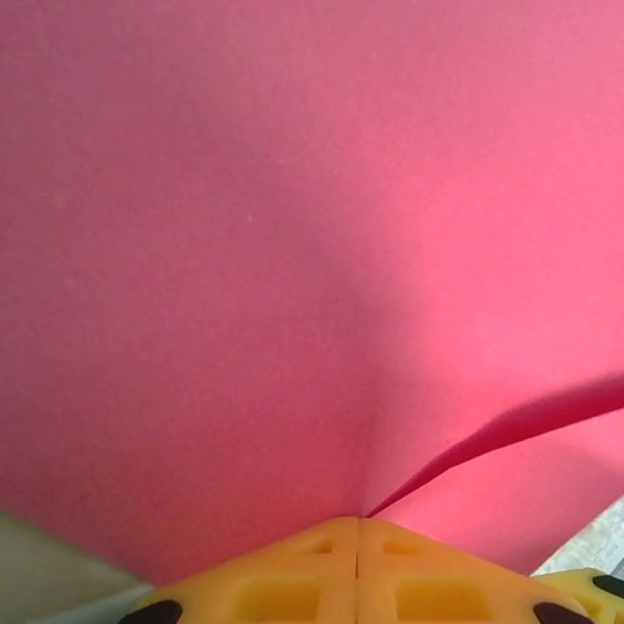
Does the pink paper located at (269, 268) lie on the left-hand or right-hand side of the gripper?
(A) left
(B) right
A
Tell me the distance from the camera to the pink paper located at (269, 268).
(A) 1.0 inches
(B) 4.9 inches
(C) 1.7 inches
(D) 2.9 inches
D
What is the vertical displacement of the pink paper located at (269, 268) from the gripper axis in the gripper's frame?
(A) 1.9 inches down
(B) 1.9 inches up
B
